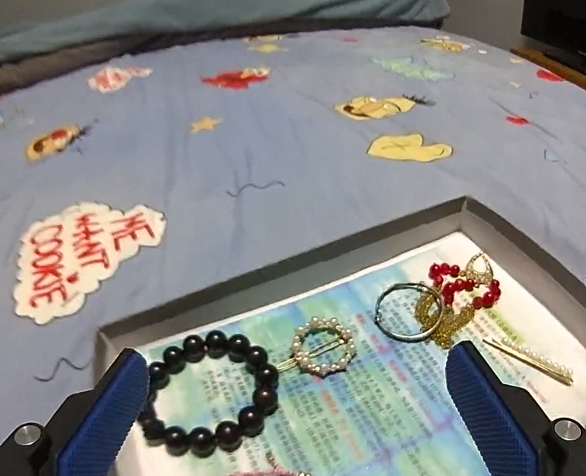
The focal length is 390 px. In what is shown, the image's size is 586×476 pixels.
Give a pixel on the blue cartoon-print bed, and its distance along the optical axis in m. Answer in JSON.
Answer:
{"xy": [234, 154], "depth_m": 0.449}

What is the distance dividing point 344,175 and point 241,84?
0.364 meters

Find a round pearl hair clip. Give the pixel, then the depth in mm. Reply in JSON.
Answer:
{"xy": [322, 347], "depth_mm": 241}

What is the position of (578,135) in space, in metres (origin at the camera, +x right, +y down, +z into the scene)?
(0.439, -0.160, 0.477)

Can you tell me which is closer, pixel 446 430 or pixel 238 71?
pixel 446 430

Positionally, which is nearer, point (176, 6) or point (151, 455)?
point (151, 455)

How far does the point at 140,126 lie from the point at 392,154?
362mm

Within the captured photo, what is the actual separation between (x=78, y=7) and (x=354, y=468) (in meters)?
2.297

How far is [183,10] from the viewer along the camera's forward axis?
3.045ft

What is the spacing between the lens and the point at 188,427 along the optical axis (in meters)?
0.201

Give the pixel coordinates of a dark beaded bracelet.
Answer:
(208, 393)

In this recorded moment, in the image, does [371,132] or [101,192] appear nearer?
[101,192]

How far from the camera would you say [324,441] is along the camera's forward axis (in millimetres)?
192

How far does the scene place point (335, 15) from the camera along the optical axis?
1018 millimetres

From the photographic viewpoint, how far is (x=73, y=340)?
245mm

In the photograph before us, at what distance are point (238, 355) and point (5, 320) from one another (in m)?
0.203

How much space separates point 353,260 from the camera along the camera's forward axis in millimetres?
280

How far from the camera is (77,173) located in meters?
0.437

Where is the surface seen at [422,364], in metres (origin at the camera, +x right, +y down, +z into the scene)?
(0.079, 0.078, 0.224)

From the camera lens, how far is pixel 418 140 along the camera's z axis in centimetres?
45.7
